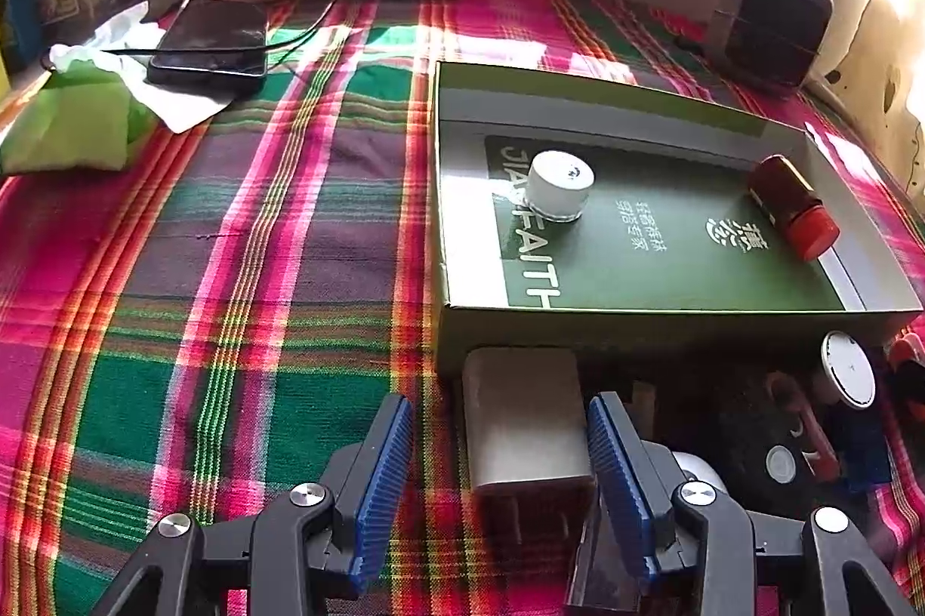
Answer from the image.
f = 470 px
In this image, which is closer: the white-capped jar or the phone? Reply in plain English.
the white-capped jar
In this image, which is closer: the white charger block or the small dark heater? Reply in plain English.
the white charger block
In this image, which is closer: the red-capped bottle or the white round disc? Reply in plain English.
the white round disc
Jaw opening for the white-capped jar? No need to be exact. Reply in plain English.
Close to 27 millimeters.
